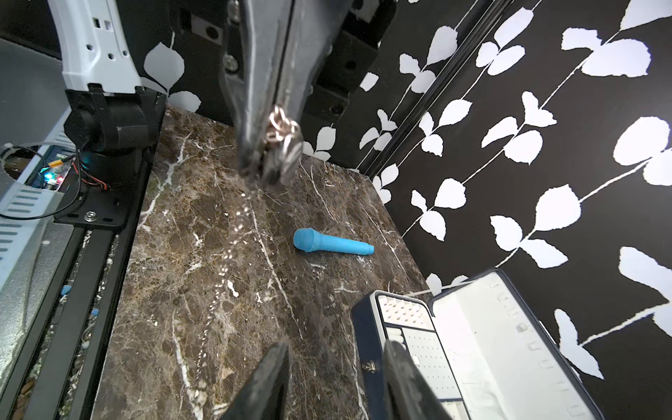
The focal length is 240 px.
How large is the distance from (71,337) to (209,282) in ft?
0.483

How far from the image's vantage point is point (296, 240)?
49.5 centimetres

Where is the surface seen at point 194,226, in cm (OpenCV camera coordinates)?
(-24.3, 1.7, 41.2)

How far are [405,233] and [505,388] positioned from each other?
1.585ft

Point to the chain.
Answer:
(282, 132)

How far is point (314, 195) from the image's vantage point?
669 millimetres

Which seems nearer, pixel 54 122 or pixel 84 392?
pixel 84 392

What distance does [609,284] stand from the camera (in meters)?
0.443

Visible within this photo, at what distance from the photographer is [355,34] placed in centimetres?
11.3

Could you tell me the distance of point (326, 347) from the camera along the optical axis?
405mm

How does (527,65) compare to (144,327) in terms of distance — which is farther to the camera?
(527,65)

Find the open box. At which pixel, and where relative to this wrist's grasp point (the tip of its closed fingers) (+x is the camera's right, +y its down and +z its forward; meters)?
(361, 338), offset (0.052, 0.160, 0.338)

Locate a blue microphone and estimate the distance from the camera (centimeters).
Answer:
[333, 245], 52.9 centimeters

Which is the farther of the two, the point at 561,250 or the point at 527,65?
the point at 527,65

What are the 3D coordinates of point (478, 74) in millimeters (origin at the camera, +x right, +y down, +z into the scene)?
(438, -398, 708)

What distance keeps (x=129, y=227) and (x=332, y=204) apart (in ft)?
1.503

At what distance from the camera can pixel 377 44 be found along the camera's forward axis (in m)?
0.115

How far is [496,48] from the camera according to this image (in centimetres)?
67.7

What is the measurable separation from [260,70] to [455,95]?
864mm

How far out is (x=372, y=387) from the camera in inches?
15.04
